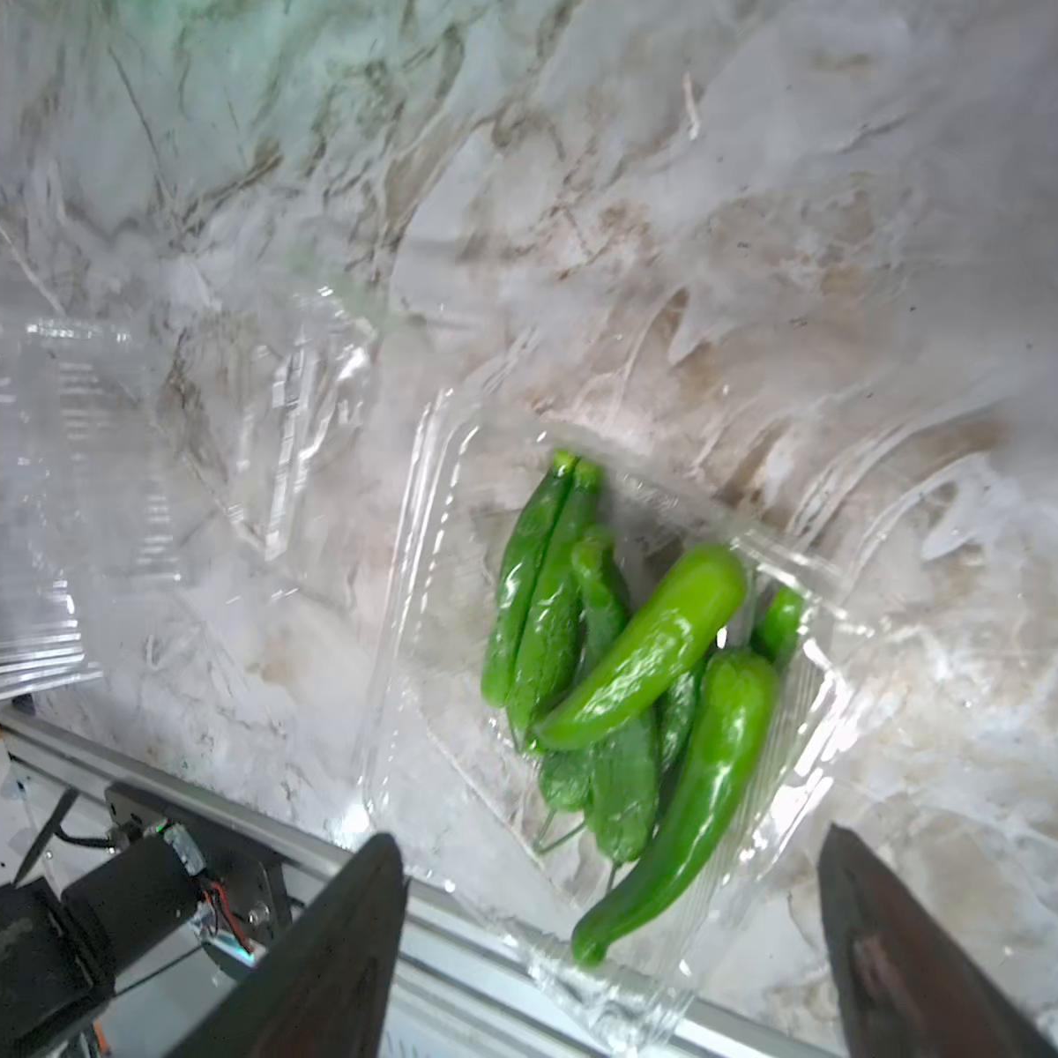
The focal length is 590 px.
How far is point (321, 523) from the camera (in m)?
0.287
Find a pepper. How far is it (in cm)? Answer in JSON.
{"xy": [739, 689], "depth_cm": 17.0}
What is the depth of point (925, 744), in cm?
18.2
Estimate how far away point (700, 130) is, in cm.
17.2
